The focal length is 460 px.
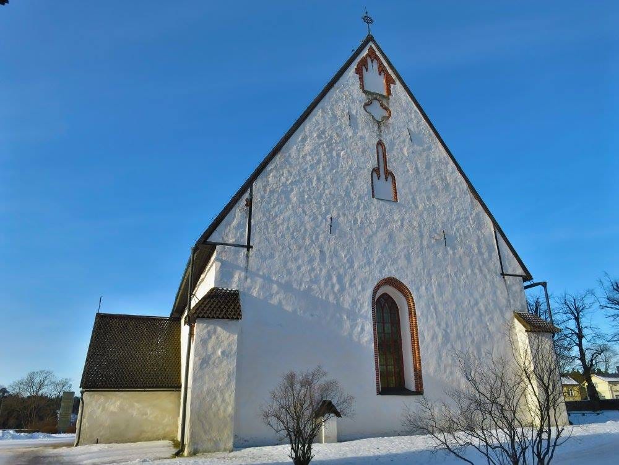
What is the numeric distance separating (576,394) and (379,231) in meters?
66.2

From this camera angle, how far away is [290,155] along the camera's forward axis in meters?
15.8

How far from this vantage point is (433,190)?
17812mm

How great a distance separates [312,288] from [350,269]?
152 centimetres

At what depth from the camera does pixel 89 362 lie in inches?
677

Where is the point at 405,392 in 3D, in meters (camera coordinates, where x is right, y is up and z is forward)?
(3.03, -5.01, 14.45)

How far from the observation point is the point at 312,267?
48.1ft

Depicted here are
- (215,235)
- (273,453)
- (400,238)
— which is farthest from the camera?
(400,238)

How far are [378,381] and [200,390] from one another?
552cm

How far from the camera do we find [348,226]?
15.7 meters

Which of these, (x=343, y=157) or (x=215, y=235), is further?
(x=343, y=157)

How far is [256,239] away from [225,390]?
4559 millimetres

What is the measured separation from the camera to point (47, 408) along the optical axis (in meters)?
67.2

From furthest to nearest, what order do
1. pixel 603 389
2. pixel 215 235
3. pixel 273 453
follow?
pixel 603 389 > pixel 215 235 > pixel 273 453

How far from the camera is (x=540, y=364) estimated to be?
901cm

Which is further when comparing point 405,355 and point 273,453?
point 405,355

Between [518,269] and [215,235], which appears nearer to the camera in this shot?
[215,235]

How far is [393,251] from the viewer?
16047 millimetres

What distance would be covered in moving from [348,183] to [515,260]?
25.2 feet

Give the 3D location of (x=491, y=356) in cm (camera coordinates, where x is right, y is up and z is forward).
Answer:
(639, -437, 1617)

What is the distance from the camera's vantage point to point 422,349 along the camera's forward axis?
593 inches

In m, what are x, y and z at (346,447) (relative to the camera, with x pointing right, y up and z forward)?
(0.92, -5.38, 11.50)

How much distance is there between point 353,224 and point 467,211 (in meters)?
5.33
